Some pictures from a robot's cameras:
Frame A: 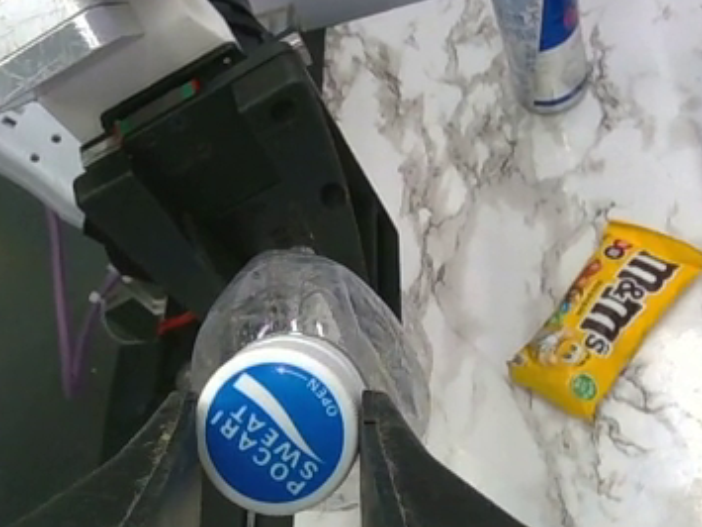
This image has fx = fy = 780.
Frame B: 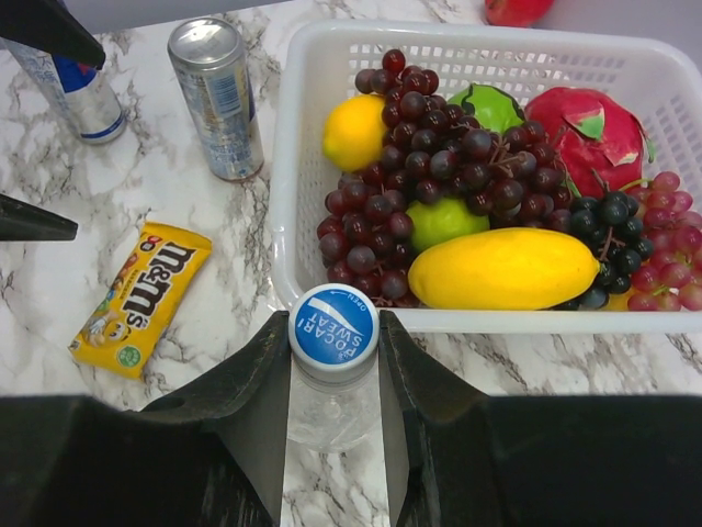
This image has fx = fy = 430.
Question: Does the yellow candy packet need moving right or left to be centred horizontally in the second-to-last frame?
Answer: Left

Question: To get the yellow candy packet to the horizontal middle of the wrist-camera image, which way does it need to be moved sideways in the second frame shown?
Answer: Right

